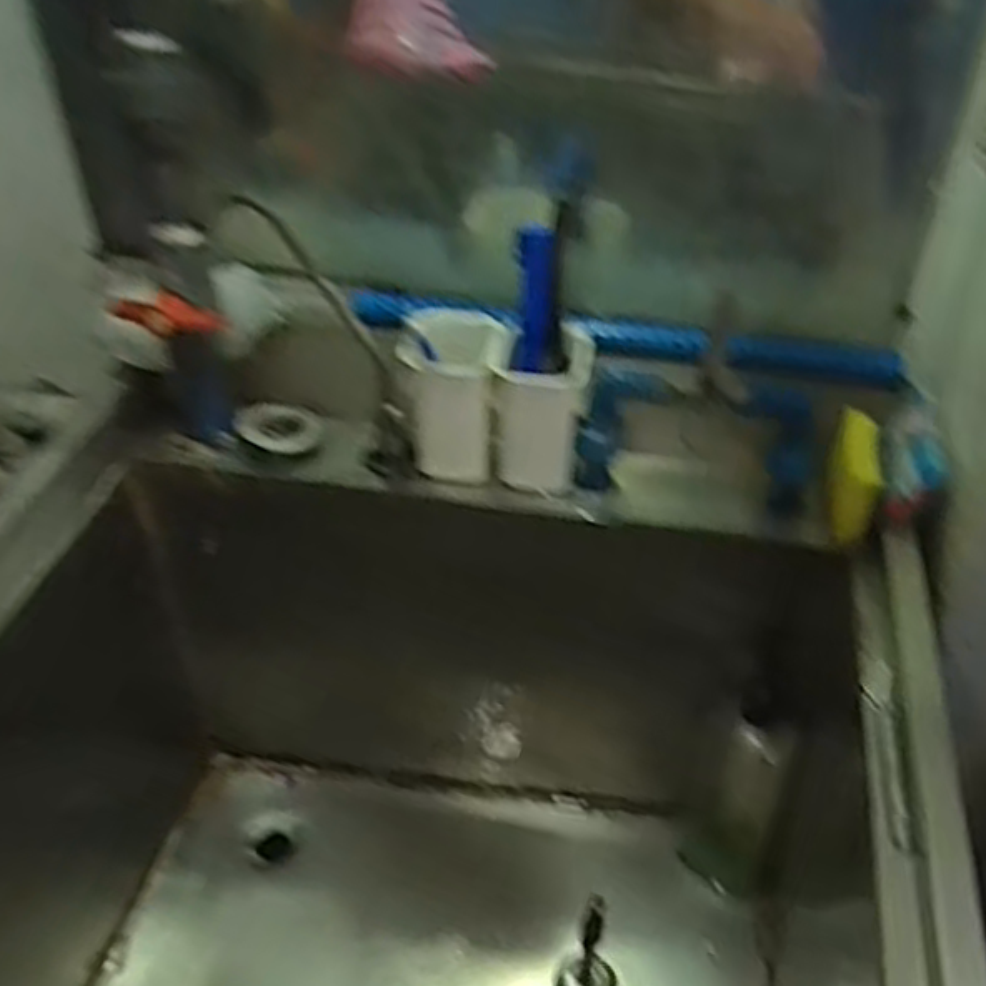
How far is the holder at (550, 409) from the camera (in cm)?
90.8
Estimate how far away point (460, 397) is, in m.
0.855
